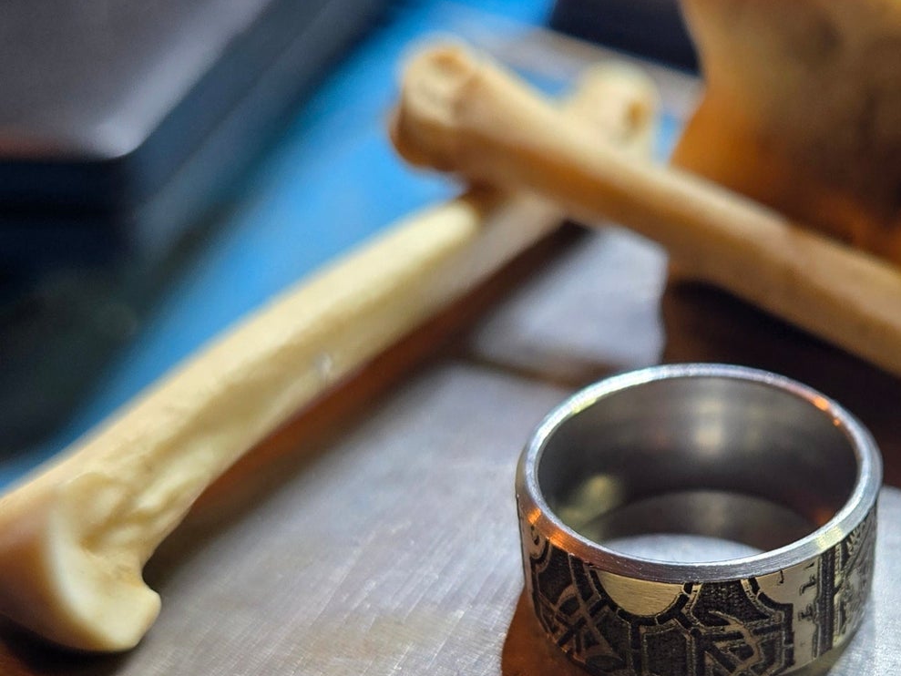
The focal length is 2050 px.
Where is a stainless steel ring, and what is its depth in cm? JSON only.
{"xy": [716, 494], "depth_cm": 14.1}
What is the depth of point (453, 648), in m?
0.129
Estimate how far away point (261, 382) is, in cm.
13.7
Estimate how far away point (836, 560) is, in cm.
12.1
